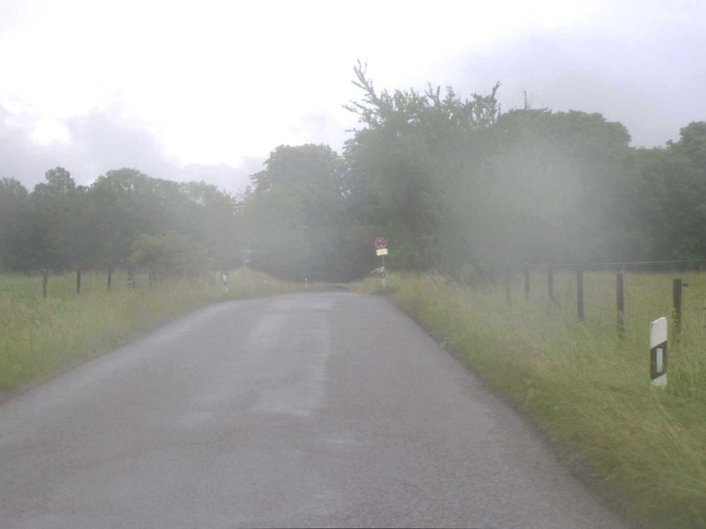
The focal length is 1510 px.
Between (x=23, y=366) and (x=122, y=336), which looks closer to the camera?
(x=23, y=366)

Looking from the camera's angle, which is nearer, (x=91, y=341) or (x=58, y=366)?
(x=58, y=366)

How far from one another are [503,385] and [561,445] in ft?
17.3

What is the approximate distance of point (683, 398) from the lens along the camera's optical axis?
11621 millimetres

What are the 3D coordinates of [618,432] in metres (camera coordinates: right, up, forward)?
(1.72, -1.08, 9.82)

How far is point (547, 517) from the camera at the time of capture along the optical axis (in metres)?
8.73

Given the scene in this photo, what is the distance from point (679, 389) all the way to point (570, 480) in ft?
5.96

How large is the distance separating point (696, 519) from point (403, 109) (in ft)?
159

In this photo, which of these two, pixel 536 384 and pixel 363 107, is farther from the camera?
pixel 363 107

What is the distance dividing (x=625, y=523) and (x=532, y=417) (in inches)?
208

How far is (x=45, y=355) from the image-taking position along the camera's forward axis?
61.3ft

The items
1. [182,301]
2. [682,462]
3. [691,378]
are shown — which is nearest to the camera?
[682,462]

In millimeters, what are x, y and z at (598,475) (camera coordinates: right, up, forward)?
(1761, -1505, 10842)

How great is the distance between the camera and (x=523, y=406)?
50.9 ft

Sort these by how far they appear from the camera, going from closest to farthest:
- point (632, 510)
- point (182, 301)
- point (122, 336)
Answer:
point (632, 510) → point (122, 336) → point (182, 301)

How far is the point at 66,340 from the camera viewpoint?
2165 cm

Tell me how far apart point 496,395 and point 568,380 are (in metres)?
3.00

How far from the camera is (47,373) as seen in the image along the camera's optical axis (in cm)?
1817

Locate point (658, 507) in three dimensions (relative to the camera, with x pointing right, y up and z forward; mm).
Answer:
(1609, -1272, 7975)

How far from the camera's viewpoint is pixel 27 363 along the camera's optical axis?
711 inches

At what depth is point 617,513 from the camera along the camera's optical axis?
9.22 meters

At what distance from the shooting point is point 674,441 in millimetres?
8885

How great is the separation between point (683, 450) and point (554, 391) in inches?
229
